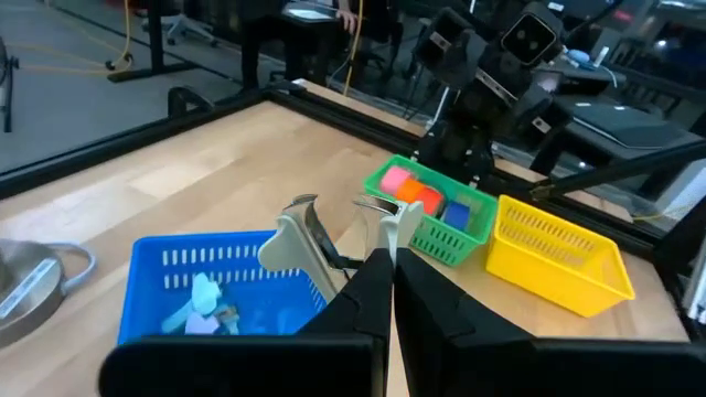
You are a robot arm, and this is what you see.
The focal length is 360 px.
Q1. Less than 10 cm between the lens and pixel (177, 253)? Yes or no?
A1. No

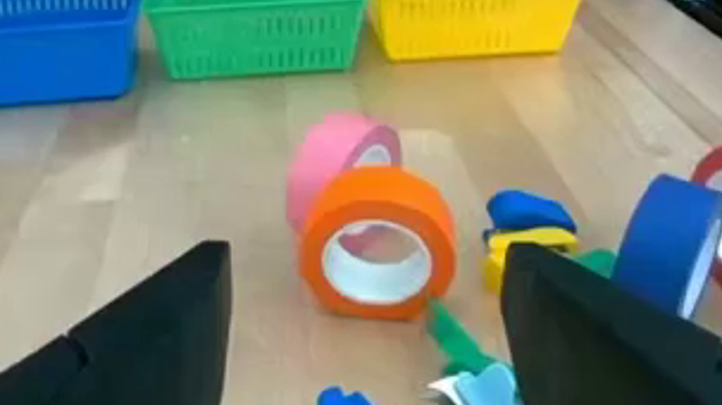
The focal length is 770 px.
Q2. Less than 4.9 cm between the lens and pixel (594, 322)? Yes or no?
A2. No

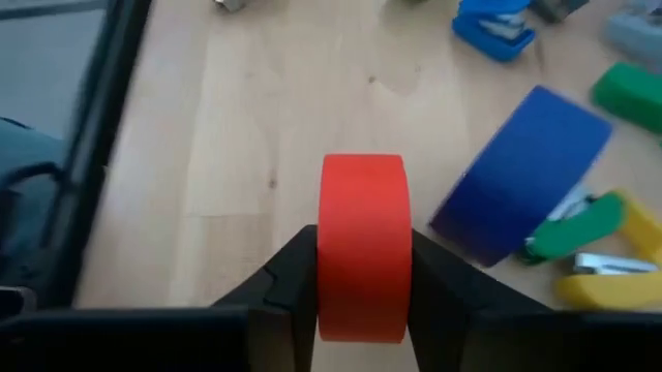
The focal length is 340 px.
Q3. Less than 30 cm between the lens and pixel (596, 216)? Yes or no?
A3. Yes

